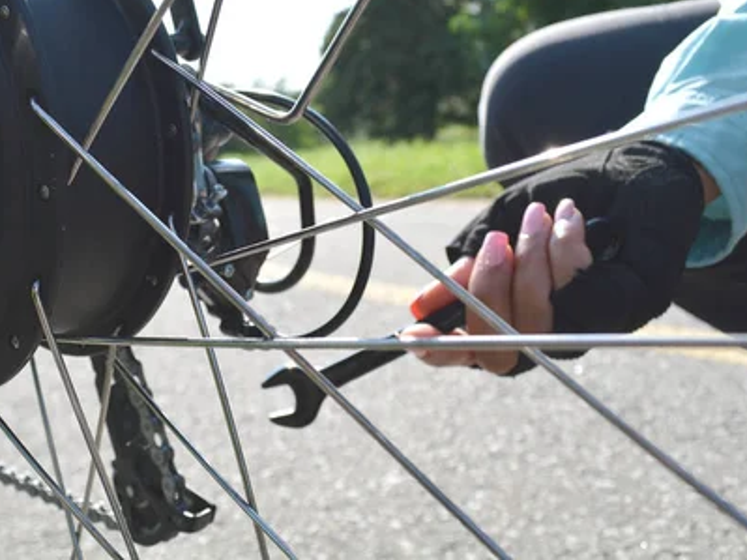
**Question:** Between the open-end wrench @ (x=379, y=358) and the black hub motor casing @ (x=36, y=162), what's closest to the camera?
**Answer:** the black hub motor casing

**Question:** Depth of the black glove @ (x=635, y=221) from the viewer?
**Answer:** 0.65 m

